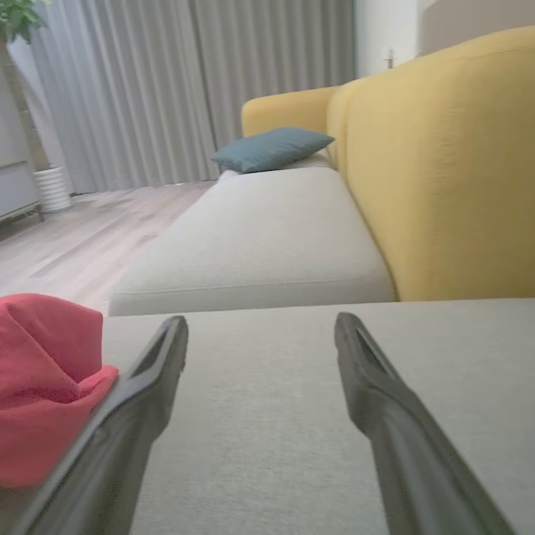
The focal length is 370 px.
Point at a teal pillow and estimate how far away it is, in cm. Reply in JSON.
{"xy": [267, 151], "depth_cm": 167.0}
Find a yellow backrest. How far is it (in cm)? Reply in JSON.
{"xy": [498, 146], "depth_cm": 46.6}
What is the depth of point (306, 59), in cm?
328.2
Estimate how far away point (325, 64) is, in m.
3.274
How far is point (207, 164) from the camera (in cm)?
375.2
